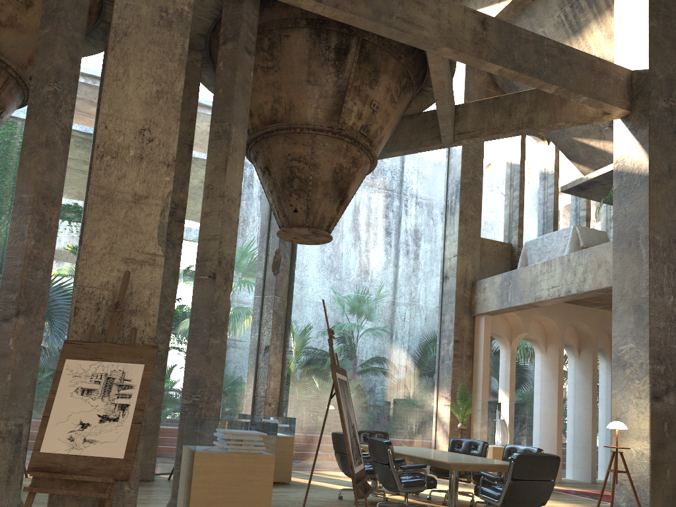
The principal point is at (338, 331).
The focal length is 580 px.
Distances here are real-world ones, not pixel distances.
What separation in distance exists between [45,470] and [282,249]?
7.67 meters

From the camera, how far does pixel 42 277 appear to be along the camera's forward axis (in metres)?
5.81

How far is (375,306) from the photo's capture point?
53.2 meters

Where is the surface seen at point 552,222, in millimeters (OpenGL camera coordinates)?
(4844, 2483, -13119)

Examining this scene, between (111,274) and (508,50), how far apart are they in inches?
233

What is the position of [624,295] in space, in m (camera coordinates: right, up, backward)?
(3.99, 0.51, -8.08)

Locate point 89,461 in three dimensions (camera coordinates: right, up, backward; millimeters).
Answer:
(-1642, -858, -3834)

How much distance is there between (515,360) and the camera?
493 inches

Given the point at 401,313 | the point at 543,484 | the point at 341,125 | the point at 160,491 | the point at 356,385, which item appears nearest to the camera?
the point at 543,484

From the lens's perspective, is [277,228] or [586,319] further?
[586,319]

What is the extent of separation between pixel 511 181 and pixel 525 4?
3482mm

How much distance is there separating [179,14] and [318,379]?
42.8 meters

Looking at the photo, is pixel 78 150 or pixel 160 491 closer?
pixel 160 491

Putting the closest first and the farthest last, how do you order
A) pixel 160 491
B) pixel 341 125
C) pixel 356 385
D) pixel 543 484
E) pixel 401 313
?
1. pixel 543 484
2. pixel 160 491
3. pixel 341 125
4. pixel 356 385
5. pixel 401 313

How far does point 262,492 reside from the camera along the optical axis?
5.27 m

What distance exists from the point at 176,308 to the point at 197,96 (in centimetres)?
3658

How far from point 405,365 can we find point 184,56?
50.1m

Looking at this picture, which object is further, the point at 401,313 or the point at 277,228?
the point at 401,313

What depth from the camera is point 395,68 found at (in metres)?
7.96

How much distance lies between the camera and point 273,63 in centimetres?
760

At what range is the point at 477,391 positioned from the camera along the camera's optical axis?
11.8 metres

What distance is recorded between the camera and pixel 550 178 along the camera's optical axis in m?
13.3

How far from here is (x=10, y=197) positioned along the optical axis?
3843 cm
